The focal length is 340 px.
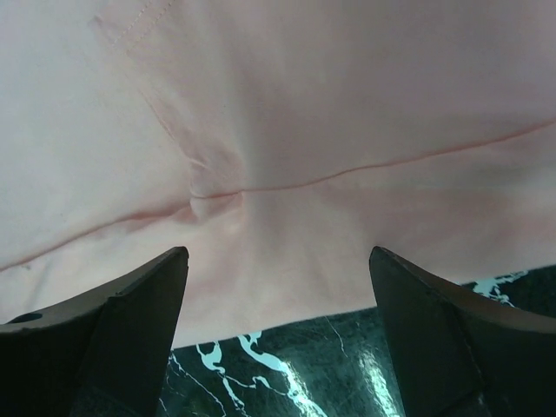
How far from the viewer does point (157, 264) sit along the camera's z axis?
12.1cm

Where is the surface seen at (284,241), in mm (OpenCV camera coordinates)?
(2, 15, 172)

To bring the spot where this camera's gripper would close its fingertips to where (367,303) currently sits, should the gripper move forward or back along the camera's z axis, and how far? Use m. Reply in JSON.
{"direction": "forward", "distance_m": 0.022}

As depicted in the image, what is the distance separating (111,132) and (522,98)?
190mm

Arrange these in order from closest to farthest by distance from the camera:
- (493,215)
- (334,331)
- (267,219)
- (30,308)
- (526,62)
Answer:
(526,62), (493,215), (267,219), (334,331), (30,308)

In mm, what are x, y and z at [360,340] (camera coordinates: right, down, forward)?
(44, 71, 187)

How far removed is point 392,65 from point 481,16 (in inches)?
1.22

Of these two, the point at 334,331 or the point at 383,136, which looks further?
the point at 334,331

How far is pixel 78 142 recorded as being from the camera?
19.6 cm

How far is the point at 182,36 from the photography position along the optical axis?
0.153 metres

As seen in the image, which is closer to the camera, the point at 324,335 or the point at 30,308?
the point at 324,335

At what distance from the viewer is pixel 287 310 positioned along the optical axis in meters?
0.187

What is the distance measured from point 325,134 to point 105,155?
0.426 ft

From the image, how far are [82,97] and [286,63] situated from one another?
4.68 inches

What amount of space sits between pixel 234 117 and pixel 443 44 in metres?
0.090

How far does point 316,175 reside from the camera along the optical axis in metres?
0.150

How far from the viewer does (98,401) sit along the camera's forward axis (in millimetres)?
79

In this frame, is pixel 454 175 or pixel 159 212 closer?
pixel 454 175

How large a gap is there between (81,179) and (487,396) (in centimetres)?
22.2

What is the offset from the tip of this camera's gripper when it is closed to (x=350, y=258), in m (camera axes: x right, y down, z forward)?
(0.035, 0.003, 0.014)

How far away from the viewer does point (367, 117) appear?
13.2cm

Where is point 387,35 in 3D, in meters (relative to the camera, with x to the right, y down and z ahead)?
(0.039, -0.064, 0.123)

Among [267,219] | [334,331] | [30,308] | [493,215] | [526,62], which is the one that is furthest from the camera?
[30,308]

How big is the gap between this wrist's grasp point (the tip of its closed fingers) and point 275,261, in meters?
0.030

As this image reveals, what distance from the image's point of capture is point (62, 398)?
0.067m

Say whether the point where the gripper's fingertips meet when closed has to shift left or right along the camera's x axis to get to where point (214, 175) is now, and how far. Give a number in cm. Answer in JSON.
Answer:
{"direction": "left", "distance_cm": 3.2}

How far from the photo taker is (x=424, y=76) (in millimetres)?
123
